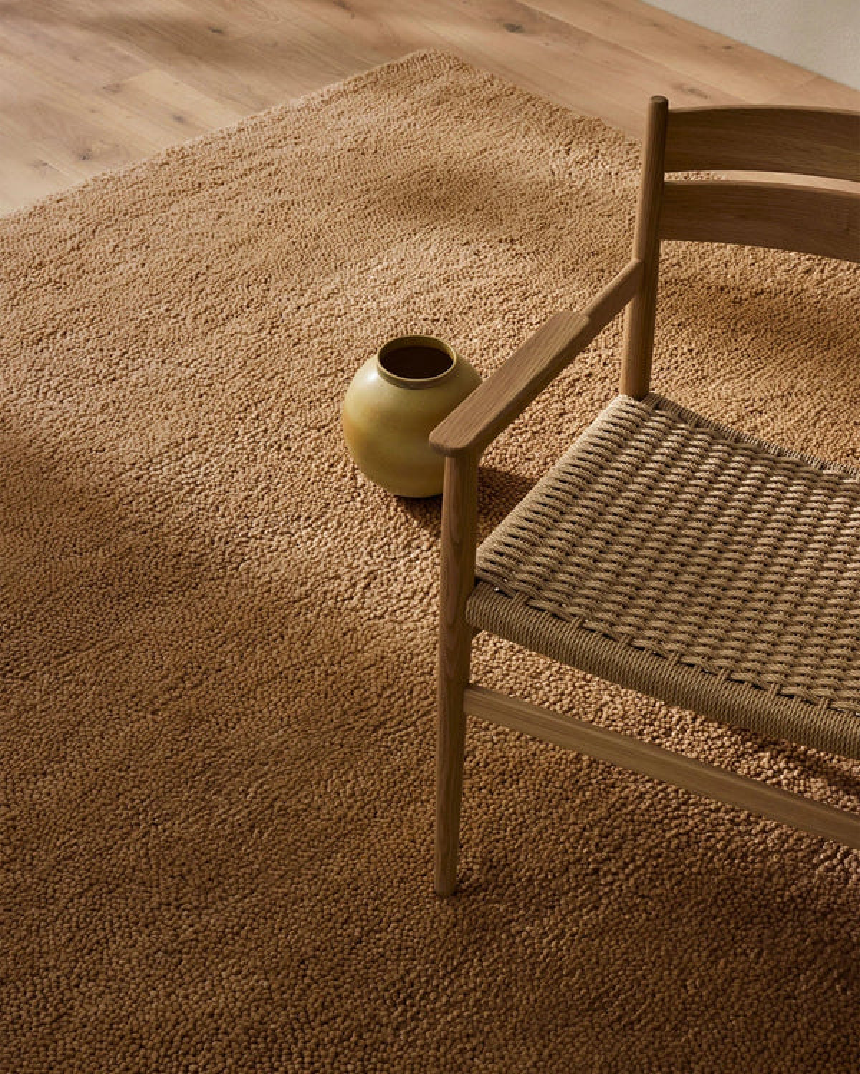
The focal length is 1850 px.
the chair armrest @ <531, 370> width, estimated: 0.05 m
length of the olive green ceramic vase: 0.25 m
